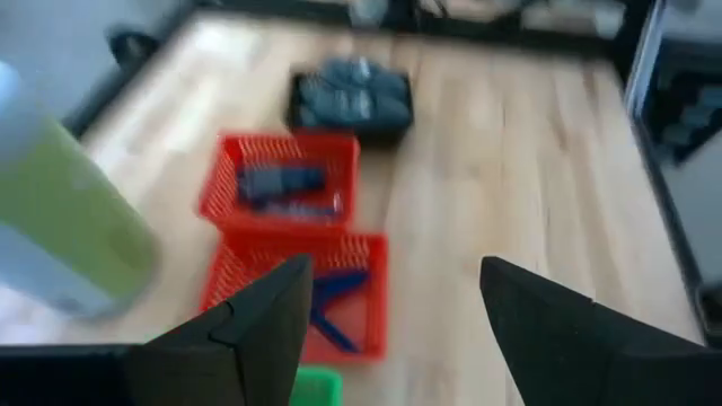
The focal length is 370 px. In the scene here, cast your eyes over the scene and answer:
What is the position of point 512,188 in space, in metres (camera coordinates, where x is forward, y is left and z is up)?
(0.417, -0.170, 0.021)

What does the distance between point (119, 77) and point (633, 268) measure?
68.1 centimetres

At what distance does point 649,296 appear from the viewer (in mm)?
351

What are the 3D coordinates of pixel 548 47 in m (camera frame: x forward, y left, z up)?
(0.569, -0.290, 0.250)

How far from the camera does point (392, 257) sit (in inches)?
14.55

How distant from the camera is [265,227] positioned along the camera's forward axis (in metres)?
0.33

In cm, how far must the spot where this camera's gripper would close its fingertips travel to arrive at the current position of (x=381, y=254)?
21.5

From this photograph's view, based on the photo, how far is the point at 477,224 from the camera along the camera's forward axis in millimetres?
391

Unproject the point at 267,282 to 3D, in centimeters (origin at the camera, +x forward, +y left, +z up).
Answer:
(8.4, 2.2, -1.7)

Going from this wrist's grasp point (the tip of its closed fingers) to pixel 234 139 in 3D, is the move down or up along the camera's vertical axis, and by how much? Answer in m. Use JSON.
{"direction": "up", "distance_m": 0.093}

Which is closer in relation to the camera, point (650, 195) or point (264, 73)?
point (650, 195)

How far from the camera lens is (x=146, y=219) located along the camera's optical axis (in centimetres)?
38.6

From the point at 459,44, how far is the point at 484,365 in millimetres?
469

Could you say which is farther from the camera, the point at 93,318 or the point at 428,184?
the point at 428,184

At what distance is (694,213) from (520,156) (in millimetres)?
194

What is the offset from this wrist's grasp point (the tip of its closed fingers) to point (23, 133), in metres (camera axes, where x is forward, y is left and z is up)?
(0.105, 0.213, 0.063)

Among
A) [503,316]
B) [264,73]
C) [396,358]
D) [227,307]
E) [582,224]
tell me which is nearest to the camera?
[227,307]

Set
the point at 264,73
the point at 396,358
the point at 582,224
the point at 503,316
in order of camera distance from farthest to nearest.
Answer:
the point at 264,73
the point at 582,224
the point at 396,358
the point at 503,316

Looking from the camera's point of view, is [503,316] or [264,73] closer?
[503,316]

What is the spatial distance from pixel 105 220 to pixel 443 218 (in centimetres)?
31.1

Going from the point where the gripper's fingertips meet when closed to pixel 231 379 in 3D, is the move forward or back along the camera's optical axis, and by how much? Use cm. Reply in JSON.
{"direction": "back", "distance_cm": 5.3}

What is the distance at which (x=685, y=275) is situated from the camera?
0.36 meters

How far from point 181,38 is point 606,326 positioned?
2.159ft

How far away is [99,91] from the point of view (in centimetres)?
49.2

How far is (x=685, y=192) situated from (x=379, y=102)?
1.213ft

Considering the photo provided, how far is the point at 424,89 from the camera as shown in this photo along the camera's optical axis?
508 mm

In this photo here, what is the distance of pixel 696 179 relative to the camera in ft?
1.42
